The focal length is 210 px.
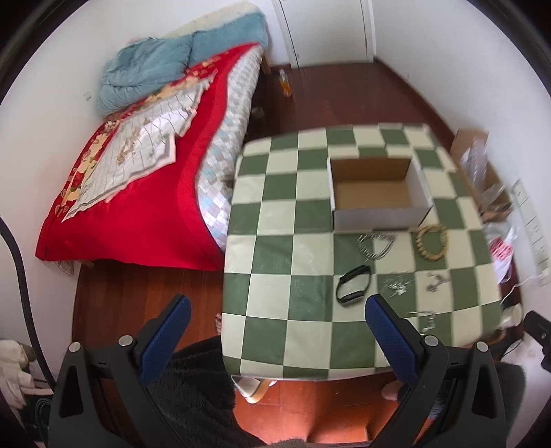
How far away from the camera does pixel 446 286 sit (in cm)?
27.4

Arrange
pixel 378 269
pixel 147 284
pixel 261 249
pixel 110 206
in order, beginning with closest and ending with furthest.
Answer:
pixel 378 269 → pixel 261 249 → pixel 110 206 → pixel 147 284

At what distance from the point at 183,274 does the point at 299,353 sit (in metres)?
0.784

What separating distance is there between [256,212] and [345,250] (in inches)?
7.76

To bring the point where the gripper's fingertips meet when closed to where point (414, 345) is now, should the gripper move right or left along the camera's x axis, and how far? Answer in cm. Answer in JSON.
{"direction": "right", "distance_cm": 5.5}

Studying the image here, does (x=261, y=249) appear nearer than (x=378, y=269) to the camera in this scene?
No

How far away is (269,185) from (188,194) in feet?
0.621

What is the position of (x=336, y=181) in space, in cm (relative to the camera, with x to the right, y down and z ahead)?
(12.2, -10.7, 41.4)

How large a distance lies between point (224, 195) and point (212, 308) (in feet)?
1.753

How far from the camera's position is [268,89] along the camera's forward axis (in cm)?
155.2

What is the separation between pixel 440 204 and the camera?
339 millimetres

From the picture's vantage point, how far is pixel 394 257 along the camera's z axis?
32.6 centimetres

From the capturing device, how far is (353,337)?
11.34 inches

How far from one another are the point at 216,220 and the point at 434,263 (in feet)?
1.575

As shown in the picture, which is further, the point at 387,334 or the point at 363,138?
the point at 363,138

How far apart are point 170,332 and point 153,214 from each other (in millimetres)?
502

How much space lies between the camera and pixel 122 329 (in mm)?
855

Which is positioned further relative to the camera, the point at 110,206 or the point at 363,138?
the point at 110,206

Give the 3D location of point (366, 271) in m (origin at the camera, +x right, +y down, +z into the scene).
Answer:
(0.150, 0.063, 0.329)

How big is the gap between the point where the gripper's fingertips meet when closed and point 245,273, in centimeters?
26.0

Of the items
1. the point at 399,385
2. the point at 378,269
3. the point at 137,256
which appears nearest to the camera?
the point at 378,269

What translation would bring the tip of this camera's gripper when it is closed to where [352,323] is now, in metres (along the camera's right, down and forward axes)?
(0.119, 0.107, 0.168)

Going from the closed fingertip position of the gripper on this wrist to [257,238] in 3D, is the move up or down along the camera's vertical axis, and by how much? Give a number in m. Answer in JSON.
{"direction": "up", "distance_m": 0.025}

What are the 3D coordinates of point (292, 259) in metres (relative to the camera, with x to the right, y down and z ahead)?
(0.028, 0.045, 0.373)

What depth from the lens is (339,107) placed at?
3.982ft

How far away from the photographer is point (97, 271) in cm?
110.0

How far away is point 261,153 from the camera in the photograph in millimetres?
517
